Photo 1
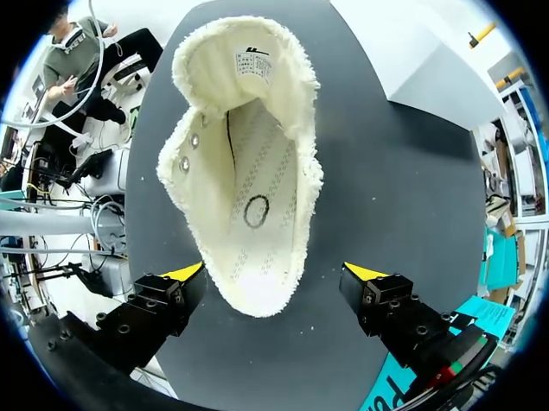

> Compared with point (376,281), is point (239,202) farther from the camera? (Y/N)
Y
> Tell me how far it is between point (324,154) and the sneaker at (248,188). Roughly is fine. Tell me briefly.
Roughly 9 centimetres in a straight line.
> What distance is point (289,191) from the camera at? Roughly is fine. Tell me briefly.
Depth: 17 centimetres.
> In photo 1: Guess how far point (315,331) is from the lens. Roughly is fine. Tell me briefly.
Looks like 18 centimetres.
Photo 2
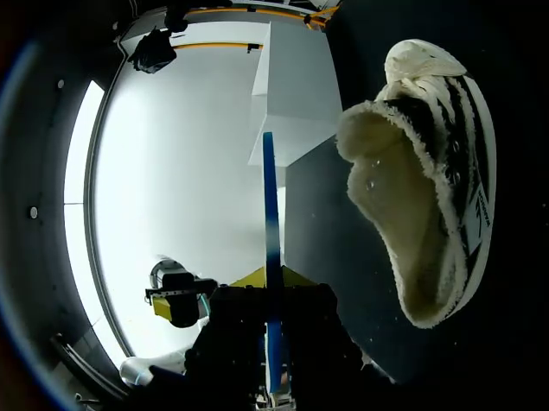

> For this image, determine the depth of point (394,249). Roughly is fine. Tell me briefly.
About 12 centimetres from the camera.
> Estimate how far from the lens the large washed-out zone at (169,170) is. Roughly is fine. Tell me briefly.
132 centimetres from the camera.
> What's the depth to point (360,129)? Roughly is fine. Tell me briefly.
About 8 centimetres from the camera.
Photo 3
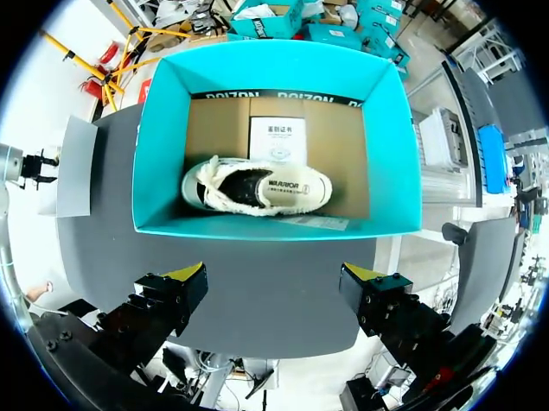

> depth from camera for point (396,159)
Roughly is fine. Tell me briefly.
About 25 centimetres from the camera.
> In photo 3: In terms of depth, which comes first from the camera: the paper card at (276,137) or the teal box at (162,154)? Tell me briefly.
That would be the teal box.
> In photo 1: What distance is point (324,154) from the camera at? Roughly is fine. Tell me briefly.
About 19 centimetres from the camera.
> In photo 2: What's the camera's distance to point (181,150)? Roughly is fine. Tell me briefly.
Maybe 133 centimetres.
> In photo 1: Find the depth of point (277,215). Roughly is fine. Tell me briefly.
I'd say 17 centimetres.
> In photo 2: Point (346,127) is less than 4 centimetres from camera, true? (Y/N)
N
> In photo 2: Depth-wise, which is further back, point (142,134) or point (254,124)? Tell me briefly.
Point (142,134) is further.
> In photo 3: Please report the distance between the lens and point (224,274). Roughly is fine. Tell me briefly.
35 centimetres or so.
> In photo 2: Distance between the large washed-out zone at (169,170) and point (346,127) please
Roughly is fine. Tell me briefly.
Best guess: 155 centimetres.
